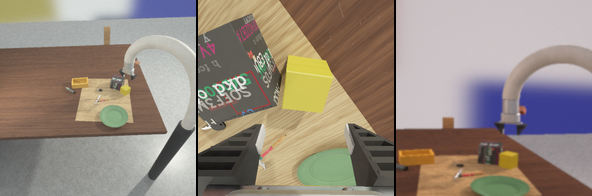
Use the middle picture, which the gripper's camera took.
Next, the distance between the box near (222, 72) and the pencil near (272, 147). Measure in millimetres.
208 mm
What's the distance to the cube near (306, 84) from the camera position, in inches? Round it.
7 in
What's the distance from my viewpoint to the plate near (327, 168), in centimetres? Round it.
36 cm
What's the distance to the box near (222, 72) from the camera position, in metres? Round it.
0.14 m
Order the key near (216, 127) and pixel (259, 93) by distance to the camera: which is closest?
pixel (259, 93)
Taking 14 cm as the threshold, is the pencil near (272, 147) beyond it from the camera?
yes
